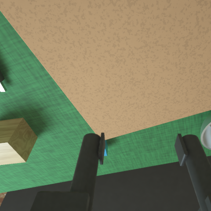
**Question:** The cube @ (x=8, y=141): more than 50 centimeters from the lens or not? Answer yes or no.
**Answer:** No.

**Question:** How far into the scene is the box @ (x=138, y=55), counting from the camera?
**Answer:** About 16.3 centimeters.

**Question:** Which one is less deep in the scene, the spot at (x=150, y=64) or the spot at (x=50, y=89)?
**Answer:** The spot at (x=150, y=64).

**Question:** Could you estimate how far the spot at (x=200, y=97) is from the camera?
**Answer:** About 18.9 centimeters.

